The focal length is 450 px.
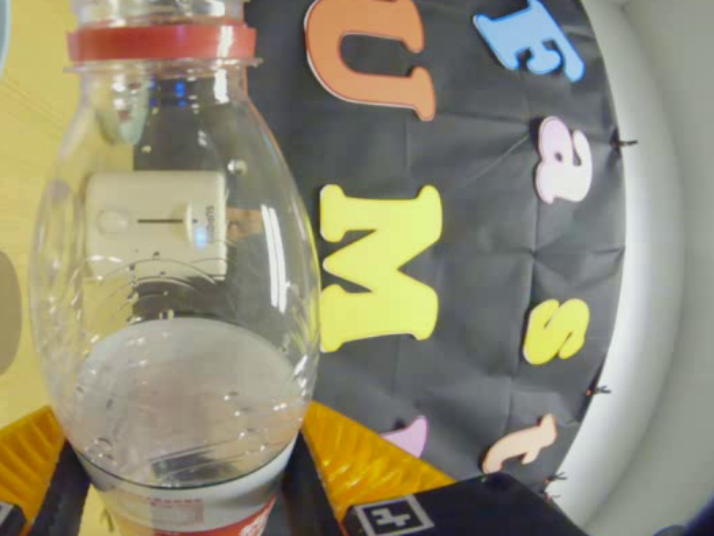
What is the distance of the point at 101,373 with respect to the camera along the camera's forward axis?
0.248ft

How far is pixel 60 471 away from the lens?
0.277 feet

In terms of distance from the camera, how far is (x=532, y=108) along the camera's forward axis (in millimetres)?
1087

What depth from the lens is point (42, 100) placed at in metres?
0.34

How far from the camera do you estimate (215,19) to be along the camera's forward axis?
6.5 centimetres

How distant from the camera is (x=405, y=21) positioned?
3.020ft

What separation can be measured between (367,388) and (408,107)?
683 millimetres

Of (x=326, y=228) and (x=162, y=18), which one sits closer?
(x=162, y=18)

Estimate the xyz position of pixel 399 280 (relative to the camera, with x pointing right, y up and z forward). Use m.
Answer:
(0.091, -0.029, 0.931)

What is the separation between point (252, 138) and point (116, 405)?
2.68 inches

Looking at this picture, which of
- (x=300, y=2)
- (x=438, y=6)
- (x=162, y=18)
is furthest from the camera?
(x=438, y=6)

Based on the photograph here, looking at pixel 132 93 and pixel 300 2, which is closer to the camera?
pixel 132 93

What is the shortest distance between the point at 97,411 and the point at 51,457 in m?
0.03

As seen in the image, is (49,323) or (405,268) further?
(405,268)

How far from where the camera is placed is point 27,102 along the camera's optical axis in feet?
1.02

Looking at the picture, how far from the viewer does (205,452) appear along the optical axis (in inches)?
3.46

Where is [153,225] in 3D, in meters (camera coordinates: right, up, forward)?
(-0.034, 0.008, 0.069)

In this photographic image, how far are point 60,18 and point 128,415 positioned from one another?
0.54 meters

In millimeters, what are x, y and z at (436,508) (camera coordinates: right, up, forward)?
(23, -59, 84)

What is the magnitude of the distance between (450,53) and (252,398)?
3.647 feet

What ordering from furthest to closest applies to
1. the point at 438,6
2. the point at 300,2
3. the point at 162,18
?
the point at 438,6 → the point at 300,2 → the point at 162,18

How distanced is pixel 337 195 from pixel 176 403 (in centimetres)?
80.2

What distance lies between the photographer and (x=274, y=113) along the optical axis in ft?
2.63
